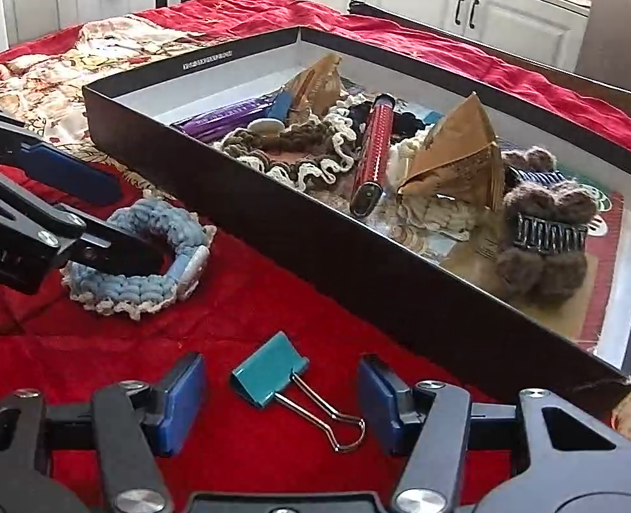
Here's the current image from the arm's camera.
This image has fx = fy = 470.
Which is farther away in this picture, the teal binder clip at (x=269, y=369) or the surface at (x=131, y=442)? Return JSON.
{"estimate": "teal binder clip at (x=269, y=369)"}
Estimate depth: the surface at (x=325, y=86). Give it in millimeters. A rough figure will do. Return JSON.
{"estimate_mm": 285}
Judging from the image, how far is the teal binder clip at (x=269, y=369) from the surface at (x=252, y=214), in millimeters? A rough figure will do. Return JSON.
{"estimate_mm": 72}
